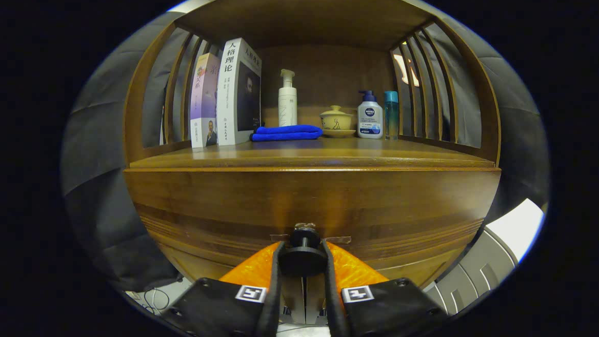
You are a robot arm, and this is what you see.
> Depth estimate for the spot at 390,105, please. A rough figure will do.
33 cm.
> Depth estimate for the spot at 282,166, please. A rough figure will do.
14 cm.
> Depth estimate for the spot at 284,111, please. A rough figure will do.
36 cm.
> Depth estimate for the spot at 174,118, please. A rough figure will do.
26 cm.
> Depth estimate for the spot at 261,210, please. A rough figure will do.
14 cm.
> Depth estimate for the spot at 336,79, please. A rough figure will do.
42 cm.
